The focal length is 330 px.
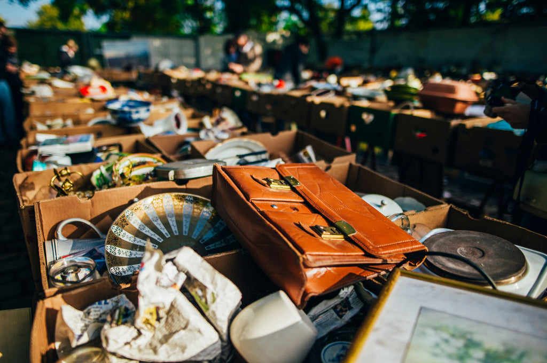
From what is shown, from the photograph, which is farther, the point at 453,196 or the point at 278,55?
the point at 278,55

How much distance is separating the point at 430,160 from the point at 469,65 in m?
11.2

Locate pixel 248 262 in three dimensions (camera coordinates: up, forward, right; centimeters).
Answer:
(-34, 137, -10)

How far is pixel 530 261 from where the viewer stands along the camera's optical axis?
1.20 meters

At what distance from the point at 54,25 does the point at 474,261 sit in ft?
214

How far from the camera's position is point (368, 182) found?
7.11 feet

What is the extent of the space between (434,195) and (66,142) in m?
3.16

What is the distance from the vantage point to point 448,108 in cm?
303

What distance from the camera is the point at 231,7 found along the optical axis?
20.7 metres

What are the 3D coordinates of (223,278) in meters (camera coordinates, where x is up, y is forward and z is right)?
(-0.30, 1.01, -0.15)

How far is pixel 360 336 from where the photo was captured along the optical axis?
0.80 m

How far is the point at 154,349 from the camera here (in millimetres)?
948

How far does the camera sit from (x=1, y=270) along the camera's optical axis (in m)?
2.56

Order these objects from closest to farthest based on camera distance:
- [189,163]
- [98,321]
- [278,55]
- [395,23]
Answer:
1. [98,321]
2. [189,163]
3. [278,55]
4. [395,23]

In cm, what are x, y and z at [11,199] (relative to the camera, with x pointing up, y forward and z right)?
(-21, 374, -297)

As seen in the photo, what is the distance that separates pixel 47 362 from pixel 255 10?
24.6 metres

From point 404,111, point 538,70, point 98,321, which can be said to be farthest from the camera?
point 538,70

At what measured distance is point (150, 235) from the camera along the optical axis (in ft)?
4.98

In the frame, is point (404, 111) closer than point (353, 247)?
No

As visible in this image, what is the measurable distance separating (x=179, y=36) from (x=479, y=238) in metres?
18.0

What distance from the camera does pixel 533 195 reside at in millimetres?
1824

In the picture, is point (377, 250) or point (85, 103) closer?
point (377, 250)

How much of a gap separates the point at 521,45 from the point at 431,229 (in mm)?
11947
